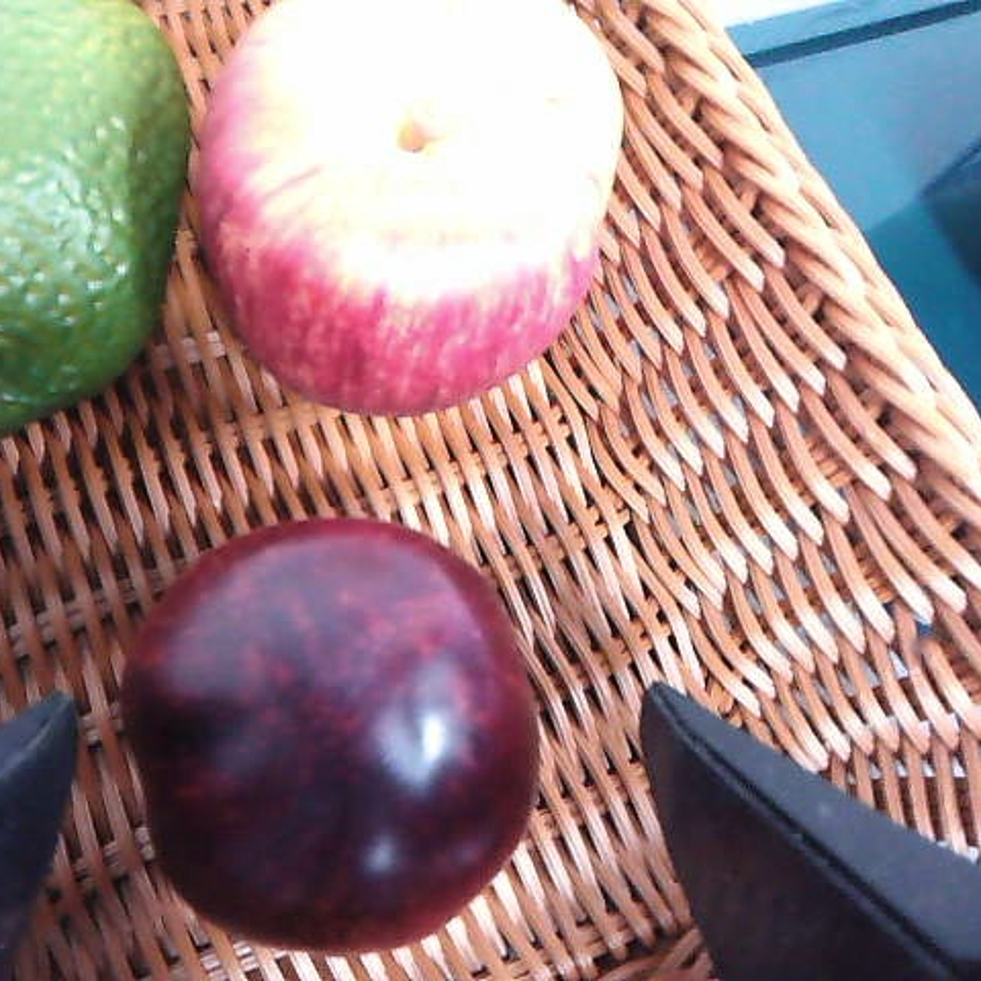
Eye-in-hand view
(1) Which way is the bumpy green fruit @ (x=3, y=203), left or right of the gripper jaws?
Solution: left
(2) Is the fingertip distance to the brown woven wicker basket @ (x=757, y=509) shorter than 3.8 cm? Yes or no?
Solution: No.
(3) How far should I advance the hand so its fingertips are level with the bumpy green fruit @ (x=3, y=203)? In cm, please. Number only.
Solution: 4.1
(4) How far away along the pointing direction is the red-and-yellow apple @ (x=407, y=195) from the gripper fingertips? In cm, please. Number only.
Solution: 3.4
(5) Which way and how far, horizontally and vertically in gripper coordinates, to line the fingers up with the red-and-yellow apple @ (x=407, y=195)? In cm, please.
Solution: right 0.5 / up 6.4
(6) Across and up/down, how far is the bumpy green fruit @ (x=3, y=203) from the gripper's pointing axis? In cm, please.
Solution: left 5.5 / up 6.3
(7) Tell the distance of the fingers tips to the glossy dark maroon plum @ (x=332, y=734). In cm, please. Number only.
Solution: 1.4
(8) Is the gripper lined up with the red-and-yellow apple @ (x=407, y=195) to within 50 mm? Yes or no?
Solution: No.
